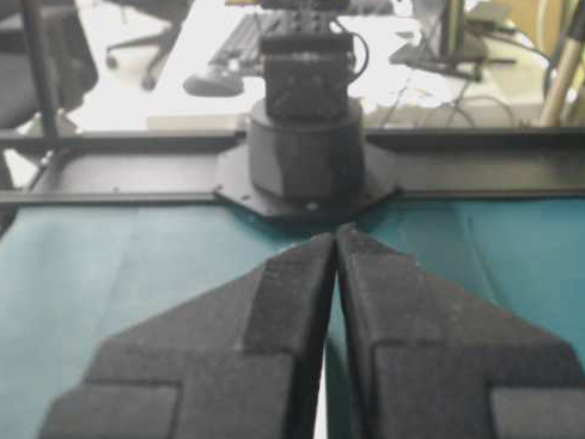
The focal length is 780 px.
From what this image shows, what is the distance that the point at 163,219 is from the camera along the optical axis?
79.1cm

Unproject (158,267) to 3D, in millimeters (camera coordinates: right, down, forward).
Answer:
(-122, 44, 710)

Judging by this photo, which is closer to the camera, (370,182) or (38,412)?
(38,412)

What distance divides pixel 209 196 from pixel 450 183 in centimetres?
27.1

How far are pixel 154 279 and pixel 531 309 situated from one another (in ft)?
1.074

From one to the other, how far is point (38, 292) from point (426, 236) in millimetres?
363

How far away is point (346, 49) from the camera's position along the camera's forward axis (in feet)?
2.529

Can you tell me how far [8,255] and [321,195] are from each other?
312mm

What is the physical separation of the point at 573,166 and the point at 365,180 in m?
0.261

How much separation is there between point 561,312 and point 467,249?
0.390 ft

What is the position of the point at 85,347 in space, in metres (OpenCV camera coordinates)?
(-0.162, 0.100, 0.609)

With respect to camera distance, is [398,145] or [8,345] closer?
[8,345]

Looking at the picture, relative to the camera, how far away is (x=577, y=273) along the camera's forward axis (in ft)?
2.287

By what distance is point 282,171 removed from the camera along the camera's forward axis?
2.638ft

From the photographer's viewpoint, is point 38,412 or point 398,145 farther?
point 398,145

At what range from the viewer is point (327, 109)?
0.798 meters

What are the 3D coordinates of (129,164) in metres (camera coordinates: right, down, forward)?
(-0.193, -0.065, 0.930)

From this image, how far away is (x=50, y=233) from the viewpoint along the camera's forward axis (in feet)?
2.524

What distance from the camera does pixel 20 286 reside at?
0.687m

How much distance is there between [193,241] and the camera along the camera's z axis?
29.59 inches

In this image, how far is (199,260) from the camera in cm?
72.2
